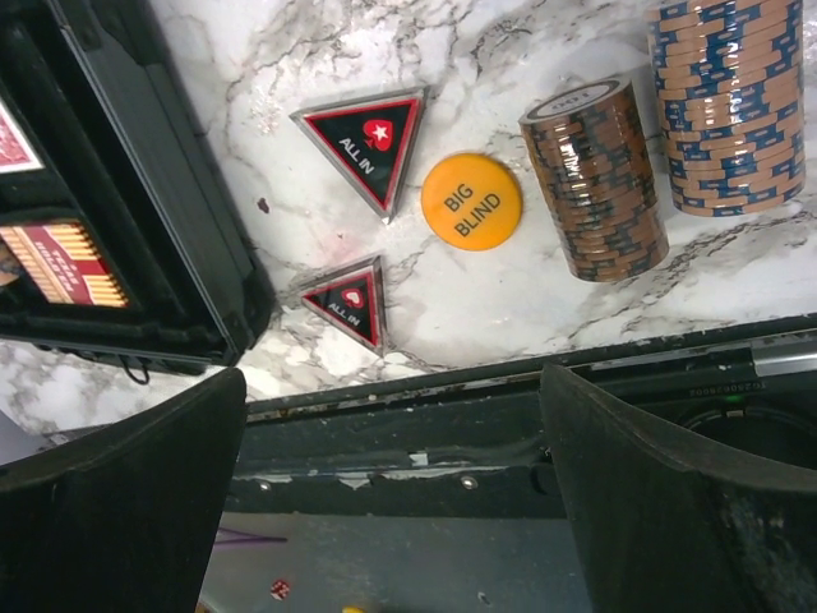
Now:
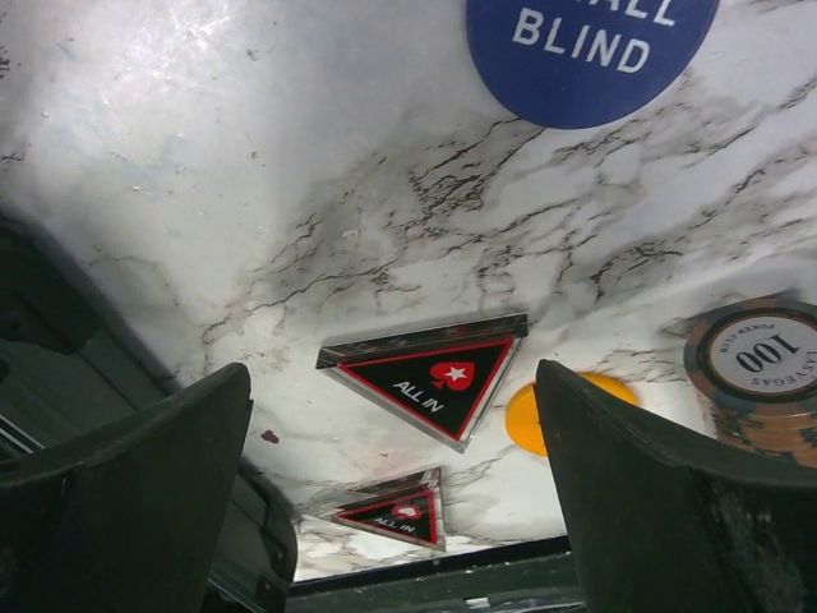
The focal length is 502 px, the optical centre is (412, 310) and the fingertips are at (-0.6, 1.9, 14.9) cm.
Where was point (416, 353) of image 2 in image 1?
[353, 108]
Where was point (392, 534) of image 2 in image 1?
[343, 327]
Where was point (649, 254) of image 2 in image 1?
[508, 32]
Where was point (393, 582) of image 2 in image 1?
[350, 416]
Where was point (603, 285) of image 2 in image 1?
[480, 61]
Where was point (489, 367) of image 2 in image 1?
[402, 127]
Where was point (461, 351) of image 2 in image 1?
[382, 109]
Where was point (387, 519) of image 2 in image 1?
[339, 305]
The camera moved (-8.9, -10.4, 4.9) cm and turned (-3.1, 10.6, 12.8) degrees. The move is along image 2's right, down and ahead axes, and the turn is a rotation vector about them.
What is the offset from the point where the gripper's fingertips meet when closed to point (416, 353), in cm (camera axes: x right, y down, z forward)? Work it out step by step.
Match in image 1: (353, 108)
Lens distortion: small
Without the rotation = (353, 108) rotated by (3.1, -10.6, -12.8) degrees = (203, 95)
Parallax in y = 95 - 353 = -258 px
Pixels from centre = 95 - 310 = -215 px
Depth = (focal length · move down - pixels from centre · move ahead) / parallax = (502 · (-10.4) - (-215) · 4.9) / (-258) = (-5220.8 - (-1053.5)) / (-258) = -4167.3 / (-258) = 16.2 cm
Right of the camera = (x - centre x) · depth / focal length = (416 - 412) · 16.2 / 502 = 0.1 cm
Down from the camera = (y - centre y) · depth / focal length = (353 - 310) · 16.2 / 502 = 1.4 cm
Offset = (right, down, depth) - fingertips = (0.1, 1.4, 16.2) - (-0.6, 1.9, 14.9) = (0.7, -0.5, 1.3) cm
Would closing now pinch that exact spot? maybe
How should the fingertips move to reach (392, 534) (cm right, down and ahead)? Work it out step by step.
Match in image 1: (343, 327)
Lens distortion: small
Without the rotation = (343, 327) rotated by (3.1, -10.6, -12.8) degrees = (248, 326)
Parallax in y = 326 - 534 = -208 px
Pixels from centre = 326 - 310 = 16 px
Depth = (focal length · move down - pixels from centre · move ahead) / parallax = (502 · (-10.4) - 16 · 4.9) / (-208) = (-5220.8 - 78.4) / (-208) = -5299.2 / (-208) = 25.5 cm
Right of the camera = (x - centre x) · depth / focal length = (392 - 412) · 25.5 / 502 = -1.0 cm
Down from the camera = (y - centre y) · depth / focal length = (534 - 310) · 25.5 / 502 = 11.4 cm
Offset = (right, down, depth) - fingertips = (-1.0, 11.4, 25.5) - (-0.6, 1.9, 14.9) = (-0.4, 9.5, 10.6) cm
Would closing now pinch that exact spot? no
